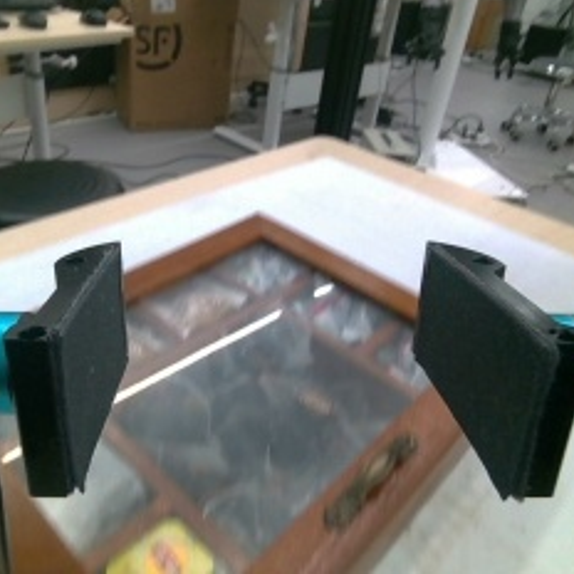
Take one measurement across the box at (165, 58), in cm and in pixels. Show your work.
Physical span ≈ 56.5 cm
Endpoints: (119, 58), (231, 58)
Span in pixels = 231 - 119 = 112 px
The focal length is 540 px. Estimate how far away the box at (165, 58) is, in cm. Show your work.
Distance = focal length · physical span / span in pixels = 540 · 56.5 / 112 = 272.4 cm
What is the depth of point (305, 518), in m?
0.198
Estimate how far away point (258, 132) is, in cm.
287.7
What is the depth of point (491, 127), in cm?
317.6
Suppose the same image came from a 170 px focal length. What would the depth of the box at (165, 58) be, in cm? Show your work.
Distance = focal length · physical span / span in pixels = 170 · 56.5 / 112 = 85.8 cm
